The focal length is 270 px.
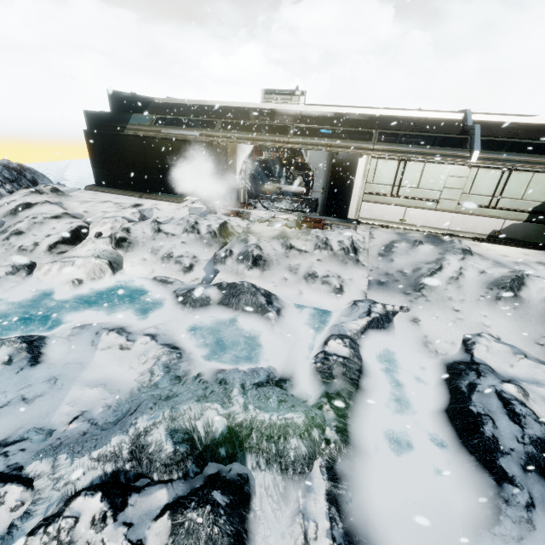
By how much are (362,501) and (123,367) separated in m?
4.82

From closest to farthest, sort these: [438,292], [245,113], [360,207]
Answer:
[438,292] < [360,207] < [245,113]

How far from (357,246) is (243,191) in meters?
6.17

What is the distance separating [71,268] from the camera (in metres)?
8.48

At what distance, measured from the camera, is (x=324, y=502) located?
12.1 feet

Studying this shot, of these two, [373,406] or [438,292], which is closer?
[373,406]

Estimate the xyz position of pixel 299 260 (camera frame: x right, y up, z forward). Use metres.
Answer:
(0.91, 0.42, 9.29)

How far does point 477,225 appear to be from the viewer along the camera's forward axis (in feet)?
36.0

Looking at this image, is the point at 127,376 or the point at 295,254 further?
the point at 295,254

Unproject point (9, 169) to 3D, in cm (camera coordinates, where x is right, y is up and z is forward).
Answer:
(-1377, 538, 1428)

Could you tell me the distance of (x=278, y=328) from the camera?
702cm

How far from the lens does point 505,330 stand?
714cm

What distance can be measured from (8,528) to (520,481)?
678 cm

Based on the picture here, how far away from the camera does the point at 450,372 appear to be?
5.90m

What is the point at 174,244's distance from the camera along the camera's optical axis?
973 centimetres

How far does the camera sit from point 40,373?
17.3ft

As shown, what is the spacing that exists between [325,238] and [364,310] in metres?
3.15

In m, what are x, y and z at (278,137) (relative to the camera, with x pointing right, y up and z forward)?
(0.29, 6.04, 12.20)

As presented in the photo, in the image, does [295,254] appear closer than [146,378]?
No

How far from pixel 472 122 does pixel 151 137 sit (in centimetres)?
1438

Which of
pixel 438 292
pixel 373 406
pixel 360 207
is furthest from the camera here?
pixel 360 207

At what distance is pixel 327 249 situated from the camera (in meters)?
9.56

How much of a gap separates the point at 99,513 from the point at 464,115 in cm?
1673
